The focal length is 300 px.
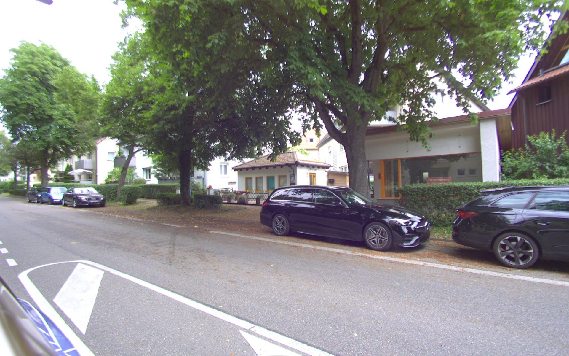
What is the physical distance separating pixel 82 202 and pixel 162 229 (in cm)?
1329

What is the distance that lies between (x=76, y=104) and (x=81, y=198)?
7440mm

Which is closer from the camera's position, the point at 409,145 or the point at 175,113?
the point at 175,113

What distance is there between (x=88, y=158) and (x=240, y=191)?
1320 inches

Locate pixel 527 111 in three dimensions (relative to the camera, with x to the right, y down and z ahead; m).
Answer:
(11.50, -2.93, 13.72)

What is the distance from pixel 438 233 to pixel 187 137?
11.8m

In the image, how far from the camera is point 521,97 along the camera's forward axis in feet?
45.6

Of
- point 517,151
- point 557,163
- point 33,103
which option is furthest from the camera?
point 33,103

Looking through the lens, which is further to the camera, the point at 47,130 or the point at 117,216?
the point at 47,130

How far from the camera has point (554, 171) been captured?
1125 cm

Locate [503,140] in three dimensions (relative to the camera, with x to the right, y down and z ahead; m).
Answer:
(10.80, -1.71, 14.27)

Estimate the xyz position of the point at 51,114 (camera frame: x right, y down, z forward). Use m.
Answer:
(-23.57, -6.27, 30.51)

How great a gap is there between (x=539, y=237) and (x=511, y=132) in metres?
10.3

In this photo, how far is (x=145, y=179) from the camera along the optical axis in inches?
1365

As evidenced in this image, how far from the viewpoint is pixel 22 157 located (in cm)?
3801

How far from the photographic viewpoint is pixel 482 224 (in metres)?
5.48

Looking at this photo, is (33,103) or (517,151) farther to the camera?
(33,103)

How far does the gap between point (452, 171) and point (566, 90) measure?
6.15 meters

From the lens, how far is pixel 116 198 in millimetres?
22326

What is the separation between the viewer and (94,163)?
4345 cm

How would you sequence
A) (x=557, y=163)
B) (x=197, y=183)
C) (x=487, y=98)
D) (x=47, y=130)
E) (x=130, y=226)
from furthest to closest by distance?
(x=47, y=130), (x=197, y=183), (x=557, y=163), (x=130, y=226), (x=487, y=98)

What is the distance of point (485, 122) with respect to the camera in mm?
11794

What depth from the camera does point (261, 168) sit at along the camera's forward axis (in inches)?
900
